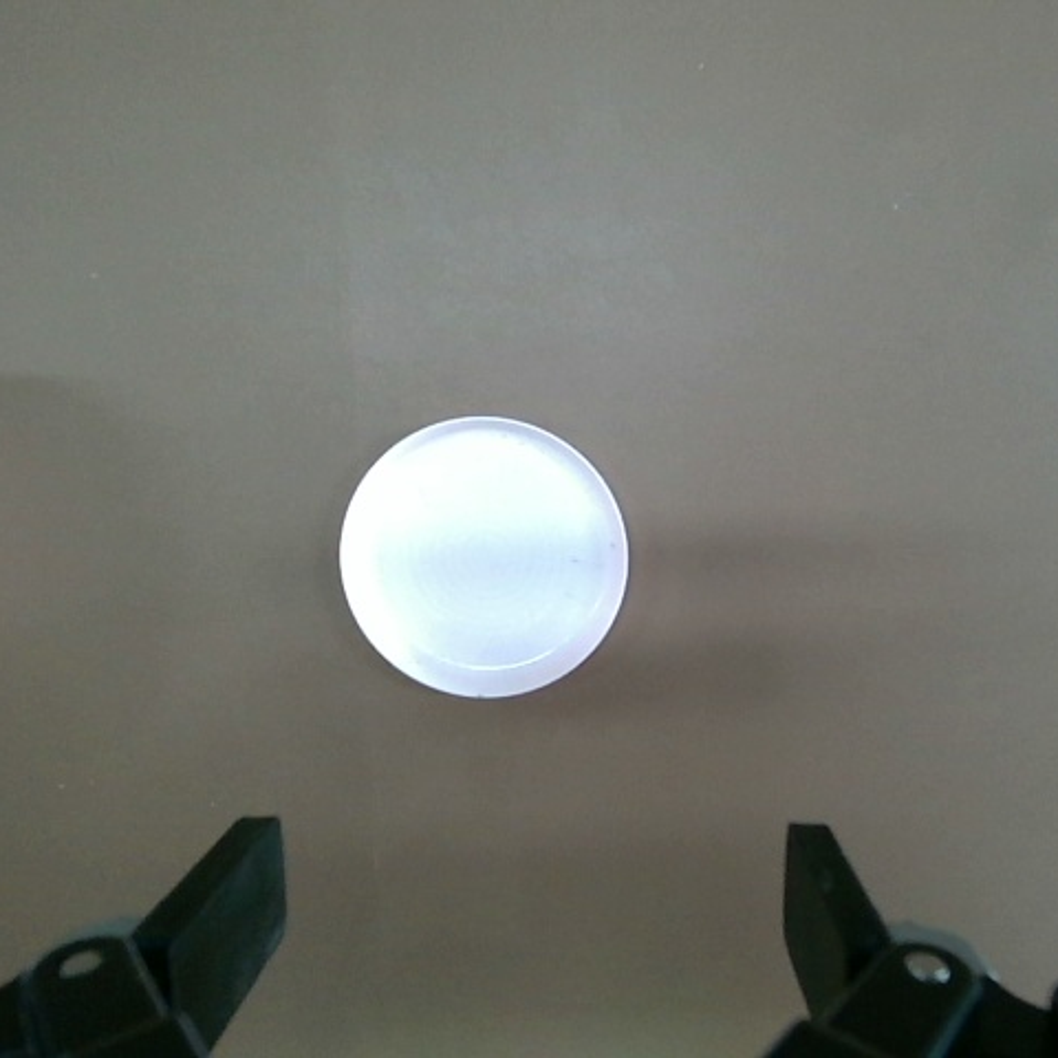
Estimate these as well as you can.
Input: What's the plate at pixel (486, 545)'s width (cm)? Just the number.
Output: 18.6
